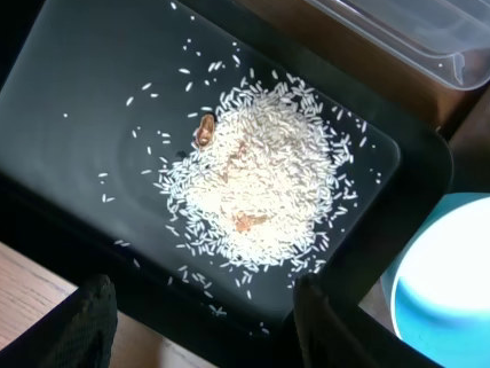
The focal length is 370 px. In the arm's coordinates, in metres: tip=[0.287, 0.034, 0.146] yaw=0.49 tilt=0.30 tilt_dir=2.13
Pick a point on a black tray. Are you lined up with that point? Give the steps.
Black tray: at (24, 190)
Where the gripper would land: (205, 177)
Offset right in the picture ≈ -0.125 m
Offset up in the picture ≈ -0.013 m
Picture right, in the arm's axes = (cos(yaw), sin(yaw)) = (cos(0.49), sin(0.49)) = (0.882, 0.471)
Picture up, in the arm's axes = (-sin(yaw), cos(yaw)) = (-0.471, 0.882)
Move = offset right * picture right + offset up * picture up = -0.125 * (0.882, 0.471) + (-0.013) * (-0.471, 0.882) = (-0.104, -0.070) m
Goal = tip + move = (0.287, 0.034) + (-0.104, -0.070) = (0.183, -0.036) m
Length of the move = sqrt((-0.104)^2 + (-0.070)^2) = 0.125 m
Lined up (within 0.02 m)? 0.125 >= 0.02, so no
